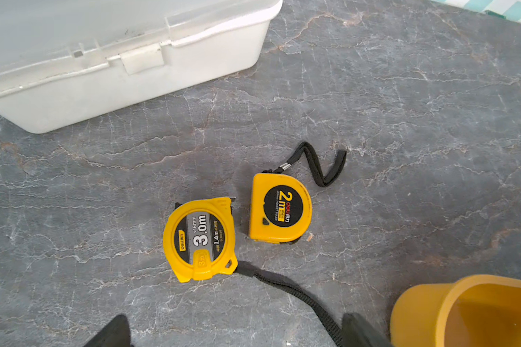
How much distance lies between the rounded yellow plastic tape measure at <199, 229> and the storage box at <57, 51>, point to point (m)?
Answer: The actual distance between the rounded yellow plastic tape measure at <199, 229> and the storage box at <57, 51> is close to 0.153 m.
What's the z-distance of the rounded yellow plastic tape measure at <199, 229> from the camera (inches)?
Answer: The camera sees the rounded yellow plastic tape measure at <199, 229> at a depth of 7.7 in.
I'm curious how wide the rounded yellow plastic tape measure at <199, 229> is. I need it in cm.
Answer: The rounded yellow plastic tape measure at <199, 229> is roughly 5.7 cm across.
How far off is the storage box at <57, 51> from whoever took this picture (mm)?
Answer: The z-distance from the camera to the storage box at <57, 51> is 166 mm.
